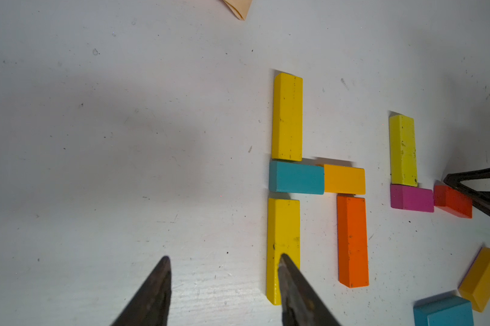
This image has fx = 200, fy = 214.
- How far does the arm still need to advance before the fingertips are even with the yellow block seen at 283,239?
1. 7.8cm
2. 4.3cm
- 1. 7.8cm
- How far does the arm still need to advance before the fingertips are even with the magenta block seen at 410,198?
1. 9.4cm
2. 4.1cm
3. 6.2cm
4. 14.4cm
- 4. 14.4cm
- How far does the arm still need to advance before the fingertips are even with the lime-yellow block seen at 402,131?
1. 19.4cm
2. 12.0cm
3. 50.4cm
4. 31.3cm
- 1. 19.4cm
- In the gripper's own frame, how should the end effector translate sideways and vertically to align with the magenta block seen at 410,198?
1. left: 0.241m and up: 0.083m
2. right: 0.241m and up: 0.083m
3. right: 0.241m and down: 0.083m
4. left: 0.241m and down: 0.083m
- 3. right: 0.241m and down: 0.083m
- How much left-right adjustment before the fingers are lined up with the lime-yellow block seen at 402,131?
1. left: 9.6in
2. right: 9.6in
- 2. right: 9.6in
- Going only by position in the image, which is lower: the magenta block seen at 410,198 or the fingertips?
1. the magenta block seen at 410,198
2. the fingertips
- 2. the fingertips
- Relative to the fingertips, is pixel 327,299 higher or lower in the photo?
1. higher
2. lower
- 2. lower
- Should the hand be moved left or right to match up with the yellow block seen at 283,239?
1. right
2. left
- 1. right
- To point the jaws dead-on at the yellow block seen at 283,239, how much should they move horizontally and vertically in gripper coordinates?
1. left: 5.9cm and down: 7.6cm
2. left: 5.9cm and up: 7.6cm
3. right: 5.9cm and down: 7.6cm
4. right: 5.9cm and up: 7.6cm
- 3. right: 5.9cm and down: 7.6cm
